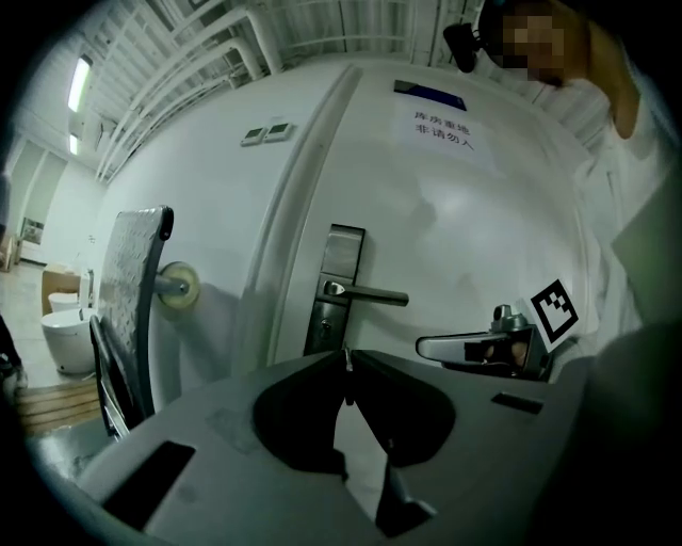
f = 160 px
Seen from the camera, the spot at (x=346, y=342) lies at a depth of 292 millimetres.
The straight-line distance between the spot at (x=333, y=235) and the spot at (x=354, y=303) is 138 millimetres.
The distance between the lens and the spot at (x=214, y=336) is 341 millimetres.
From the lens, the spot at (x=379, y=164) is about 330 millimetres away.
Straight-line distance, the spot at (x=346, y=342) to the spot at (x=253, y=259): 270 millimetres.
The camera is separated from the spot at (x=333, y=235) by 308 millimetres.
